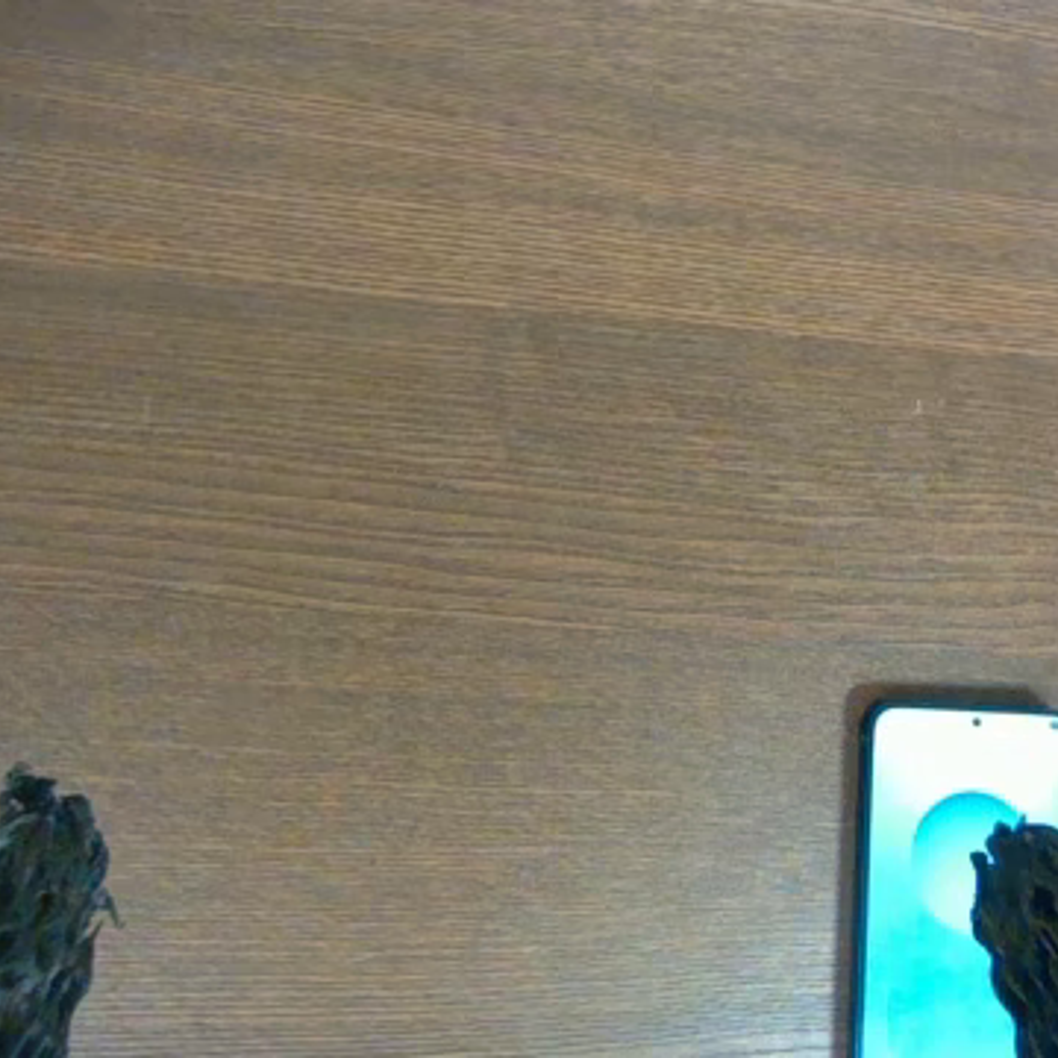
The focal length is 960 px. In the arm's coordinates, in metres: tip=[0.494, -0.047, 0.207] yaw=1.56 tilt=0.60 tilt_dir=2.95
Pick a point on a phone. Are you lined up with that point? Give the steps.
Phone: pixel (965, 765)
Going straight down, the gripper lands at: (472, 722)
Error right in the picture ≈ 0.165 m
Error up in the picture ≈ -0.014 m
Picture right, in the arm's axes = (cos(yaw), sin(yaw)) = (cos(1.56), sin(1.56)) = (0.011, 1.000)
Picture up, in the arm's axes = (-sin(yaw), cos(yaw)) = (-1.000, 0.011)
Move = error right × picture right + error up × picture up = 0.165 × (0.011, 1.000) + (-0.014) × (-1.000, 0.011) = (0.016, 0.165) m
New position = tip + move = (0.494, -0.047) + (0.016, 0.165) = (0.510, 0.118) m
Length of the move = √(0.016² + 0.165²) = 0.166 m
Lined up (within 0.02 m)? 0.166 ≥ 0.02, so no
